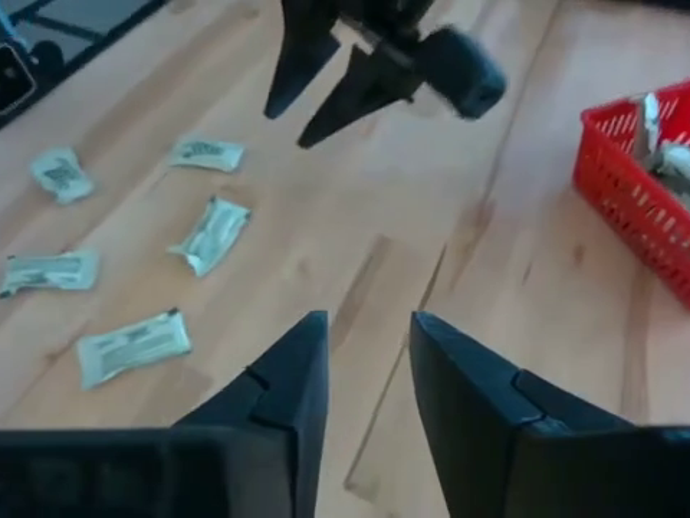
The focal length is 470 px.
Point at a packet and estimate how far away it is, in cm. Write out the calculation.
Location: (115, 351)
Edge pixels: (81, 364), (185, 332)
Apparent size = sqrt((185 - 81)^2 + (364 - 332)^2) = 109 px
Actual size ≈ 5.9 cm
Distance from the camera = focal length * actual size / apparent size = 470 * 5.9 / 109 = 25.4 cm
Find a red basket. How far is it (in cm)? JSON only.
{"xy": [677, 246], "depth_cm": 27.4}
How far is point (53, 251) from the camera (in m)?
0.31
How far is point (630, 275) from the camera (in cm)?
30.2
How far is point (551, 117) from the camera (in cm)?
39.2
